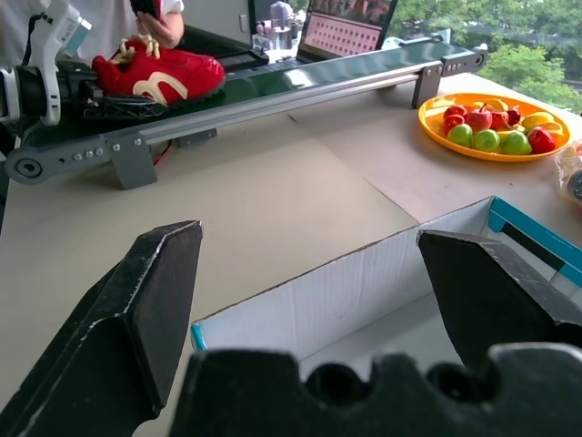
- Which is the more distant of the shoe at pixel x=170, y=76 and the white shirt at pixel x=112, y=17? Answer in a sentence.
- Measured from the camera, the farther of the shoe at pixel x=170, y=76 and the white shirt at pixel x=112, y=17 is the white shirt.
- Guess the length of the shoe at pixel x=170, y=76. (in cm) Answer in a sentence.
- The estimated length of the shoe at pixel x=170, y=76 is 15 centimetres.
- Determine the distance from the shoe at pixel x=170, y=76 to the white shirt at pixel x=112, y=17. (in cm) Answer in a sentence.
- In the real scene, the shoe at pixel x=170, y=76 and the white shirt at pixel x=112, y=17 are separated by 56 centimetres, point to point.
